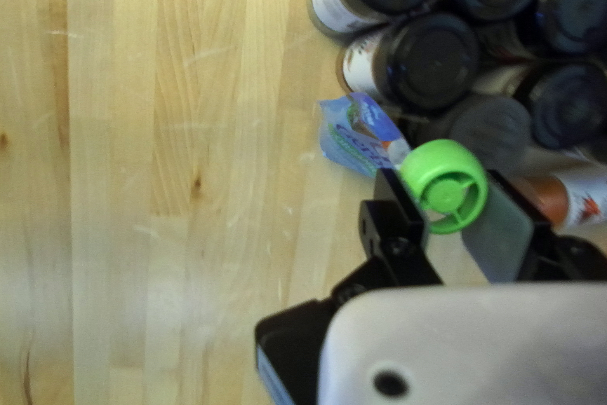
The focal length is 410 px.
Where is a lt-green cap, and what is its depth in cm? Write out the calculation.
Location: (444, 175)
Endpoints: (426, 143), (470, 223)
Size in the image = sqrt((470 - 426)^2 + (223 - 143)^2) = 91 px
True size ≈ 3.3 cm
Depth = focal length * true size / size in the image = 410 * 3.3 / 91 = 14.9 cm
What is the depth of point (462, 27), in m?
0.182
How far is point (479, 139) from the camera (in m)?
0.193
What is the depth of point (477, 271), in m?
0.348
